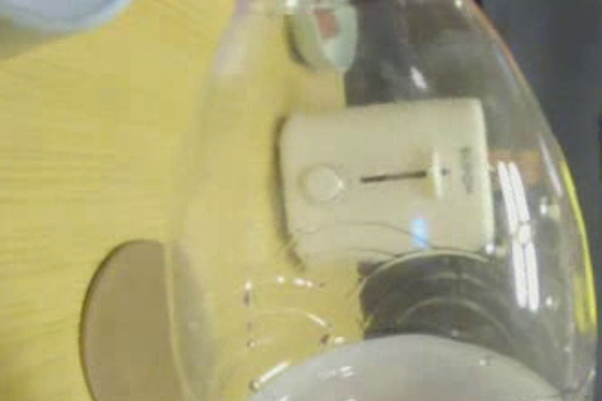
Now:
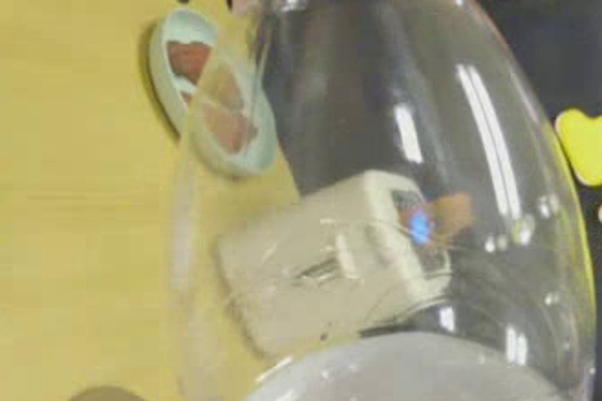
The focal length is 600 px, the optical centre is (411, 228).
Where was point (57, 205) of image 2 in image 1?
[145, 36]
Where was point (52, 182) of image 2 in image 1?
[147, 9]
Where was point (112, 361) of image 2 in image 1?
[152, 228]
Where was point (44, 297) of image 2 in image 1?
[104, 132]
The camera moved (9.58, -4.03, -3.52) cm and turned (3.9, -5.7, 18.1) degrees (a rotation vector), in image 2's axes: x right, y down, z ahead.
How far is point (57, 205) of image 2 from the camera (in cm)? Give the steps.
Same point in image 1: (145, 36)
Lens distortion: too large to triangulate
Depth by eye ~ 37.5 cm
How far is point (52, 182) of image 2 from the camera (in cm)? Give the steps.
Same point in image 1: (147, 9)
Lens distortion: too large to triangulate
Depth by eye ~ 38.0 cm
